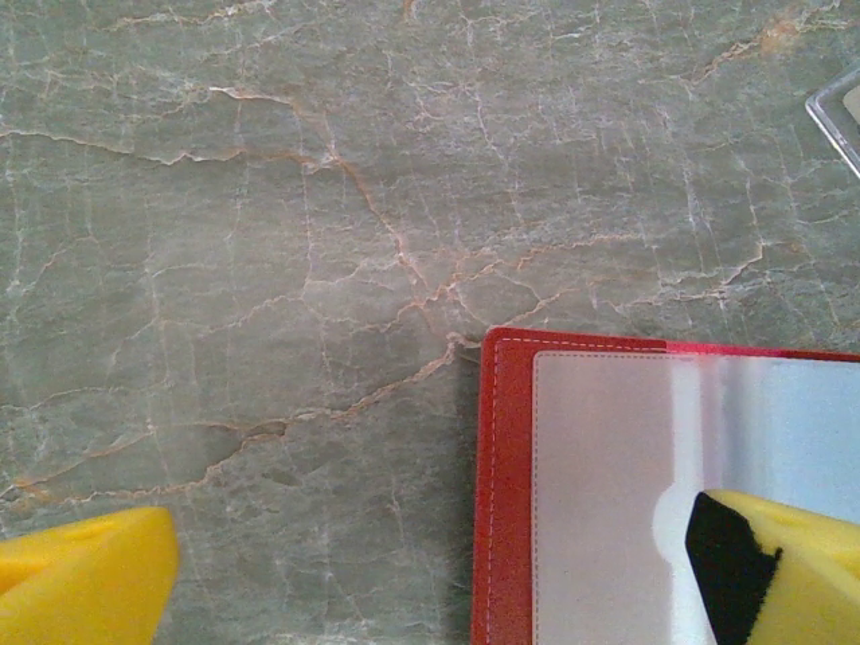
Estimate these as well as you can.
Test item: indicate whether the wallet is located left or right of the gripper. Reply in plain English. Right, I think.
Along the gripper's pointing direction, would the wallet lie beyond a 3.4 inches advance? nope
